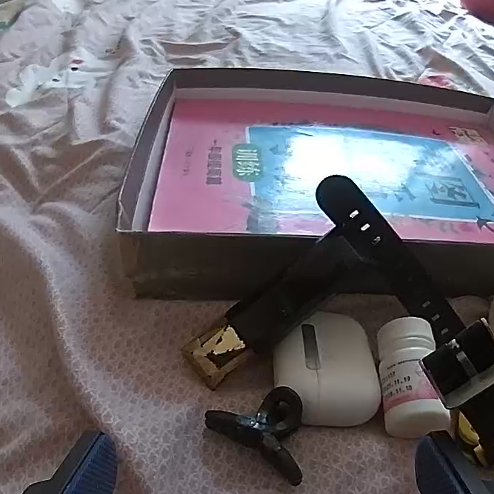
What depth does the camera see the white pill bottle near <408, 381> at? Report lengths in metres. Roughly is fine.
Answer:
0.17 metres.
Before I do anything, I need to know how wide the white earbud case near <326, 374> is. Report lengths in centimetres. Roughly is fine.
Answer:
4 centimetres.
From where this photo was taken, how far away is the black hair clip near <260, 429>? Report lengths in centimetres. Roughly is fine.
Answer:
16 centimetres.
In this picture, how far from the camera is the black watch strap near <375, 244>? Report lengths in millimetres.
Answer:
193 millimetres.
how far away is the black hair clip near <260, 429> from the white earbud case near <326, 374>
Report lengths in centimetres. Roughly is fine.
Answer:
4 centimetres.
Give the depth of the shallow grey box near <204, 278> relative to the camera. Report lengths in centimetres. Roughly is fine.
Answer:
20 centimetres.
